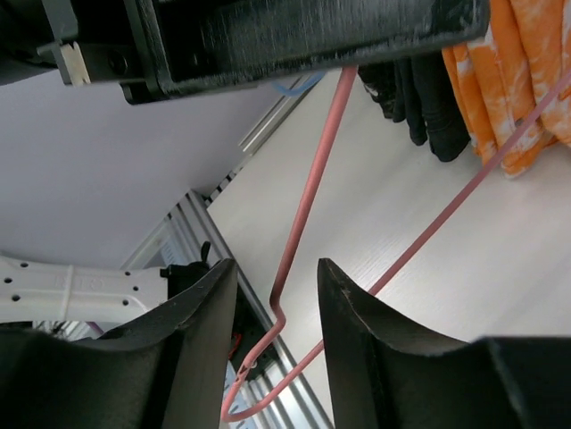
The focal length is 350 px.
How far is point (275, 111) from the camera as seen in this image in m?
0.65

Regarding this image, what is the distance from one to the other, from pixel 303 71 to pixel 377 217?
15.76 inches

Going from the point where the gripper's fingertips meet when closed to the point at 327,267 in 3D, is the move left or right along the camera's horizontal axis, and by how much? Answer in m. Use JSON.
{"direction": "right", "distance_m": 0.019}

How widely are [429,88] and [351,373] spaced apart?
320mm

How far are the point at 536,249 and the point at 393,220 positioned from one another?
159 mm

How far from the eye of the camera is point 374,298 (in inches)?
3.90

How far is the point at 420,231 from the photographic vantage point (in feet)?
1.42

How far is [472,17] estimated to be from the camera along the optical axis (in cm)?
8.0

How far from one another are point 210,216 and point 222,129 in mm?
171

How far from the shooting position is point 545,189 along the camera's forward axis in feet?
1.22

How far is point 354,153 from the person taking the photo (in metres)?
0.53

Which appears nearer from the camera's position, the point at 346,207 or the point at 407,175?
the point at 407,175

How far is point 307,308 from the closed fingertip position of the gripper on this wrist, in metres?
0.35

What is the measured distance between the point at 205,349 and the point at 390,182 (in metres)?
0.44

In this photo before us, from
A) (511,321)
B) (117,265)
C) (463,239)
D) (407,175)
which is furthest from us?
(117,265)

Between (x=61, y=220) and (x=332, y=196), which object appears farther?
(x=61, y=220)

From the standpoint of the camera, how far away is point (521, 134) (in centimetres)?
30.2

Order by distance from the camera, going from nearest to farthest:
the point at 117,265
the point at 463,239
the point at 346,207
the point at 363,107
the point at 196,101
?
1. the point at 463,239
2. the point at 346,207
3. the point at 363,107
4. the point at 196,101
5. the point at 117,265

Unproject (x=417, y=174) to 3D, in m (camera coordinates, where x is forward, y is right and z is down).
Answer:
(0.463, 0.175, -0.057)

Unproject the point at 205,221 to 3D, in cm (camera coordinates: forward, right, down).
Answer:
(67.3, -15.3, 0.7)

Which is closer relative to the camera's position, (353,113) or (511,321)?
(511,321)

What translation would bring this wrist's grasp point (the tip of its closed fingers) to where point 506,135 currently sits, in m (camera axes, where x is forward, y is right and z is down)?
(0.156, 0.198, -0.092)

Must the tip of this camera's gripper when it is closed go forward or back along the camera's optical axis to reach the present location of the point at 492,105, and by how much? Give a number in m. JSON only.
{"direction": "forward", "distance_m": 0.126}

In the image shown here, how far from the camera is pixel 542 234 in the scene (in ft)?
1.18

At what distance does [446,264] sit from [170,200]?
0.55m

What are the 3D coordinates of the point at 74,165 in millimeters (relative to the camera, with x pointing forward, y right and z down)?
(592, -360, -88)

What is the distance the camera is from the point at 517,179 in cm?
39.2
